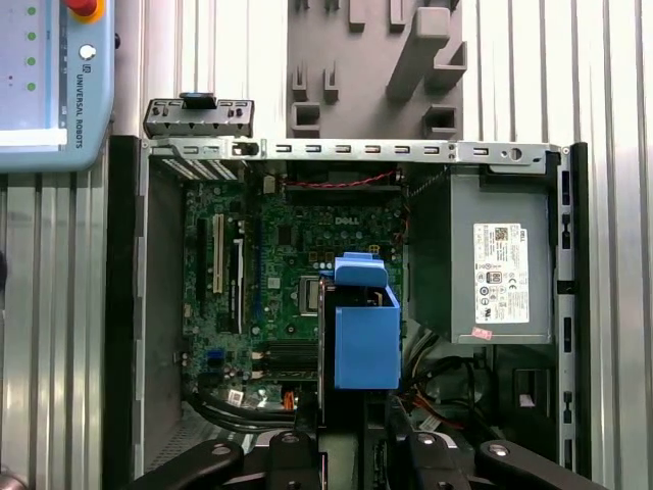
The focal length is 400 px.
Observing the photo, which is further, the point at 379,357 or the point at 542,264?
the point at 542,264

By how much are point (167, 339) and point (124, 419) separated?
0.125 m

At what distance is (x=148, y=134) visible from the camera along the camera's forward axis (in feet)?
1.106

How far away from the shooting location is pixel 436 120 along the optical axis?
1.483 feet

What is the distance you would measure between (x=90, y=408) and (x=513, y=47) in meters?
0.654

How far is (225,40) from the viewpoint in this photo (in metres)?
0.474

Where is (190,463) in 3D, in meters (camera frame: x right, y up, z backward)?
(-0.033, -0.051, -0.096)

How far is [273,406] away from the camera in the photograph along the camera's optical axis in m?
0.419

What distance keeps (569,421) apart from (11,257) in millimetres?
580

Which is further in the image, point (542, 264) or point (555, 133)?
point (555, 133)

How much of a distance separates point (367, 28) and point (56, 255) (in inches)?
17.61

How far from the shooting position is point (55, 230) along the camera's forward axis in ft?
1.521

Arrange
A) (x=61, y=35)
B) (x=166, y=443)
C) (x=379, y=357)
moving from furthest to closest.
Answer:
1. (x=61, y=35)
2. (x=166, y=443)
3. (x=379, y=357)

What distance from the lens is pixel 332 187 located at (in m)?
0.305

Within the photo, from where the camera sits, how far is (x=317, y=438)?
0.122 meters

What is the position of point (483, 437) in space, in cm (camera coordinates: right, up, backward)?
(15.7, -18.9, -40.3)

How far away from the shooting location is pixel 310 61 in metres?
0.466

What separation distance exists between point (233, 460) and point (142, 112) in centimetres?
47.2

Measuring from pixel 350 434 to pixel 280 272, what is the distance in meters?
0.328

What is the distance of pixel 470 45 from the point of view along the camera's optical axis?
0.482 metres

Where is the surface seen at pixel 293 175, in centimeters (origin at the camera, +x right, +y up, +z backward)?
(-2.6, 5.8, -31.5)

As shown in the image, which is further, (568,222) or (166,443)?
(166,443)

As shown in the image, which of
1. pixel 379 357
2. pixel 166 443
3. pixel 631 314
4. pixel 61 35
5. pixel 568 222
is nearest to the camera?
pixel 379 357
